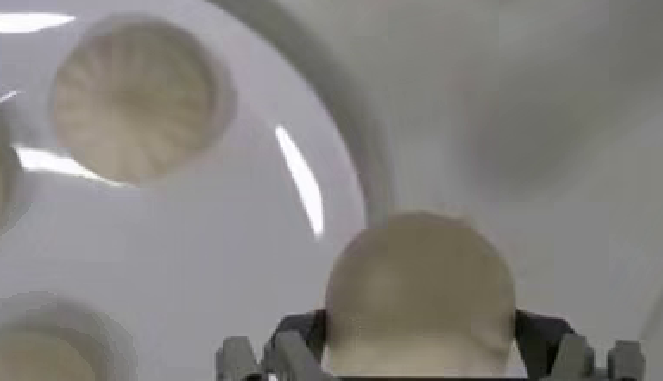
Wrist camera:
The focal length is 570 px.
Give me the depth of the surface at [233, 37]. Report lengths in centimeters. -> The camera is 31.6 centimeters from the surface at [233, 37].
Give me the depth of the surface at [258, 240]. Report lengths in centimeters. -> The camera is 35.1 centimeters from the surface at [258, 240].
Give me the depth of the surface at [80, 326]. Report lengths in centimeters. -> The camera is 34.8 centimeters from the surface at [80, 326].
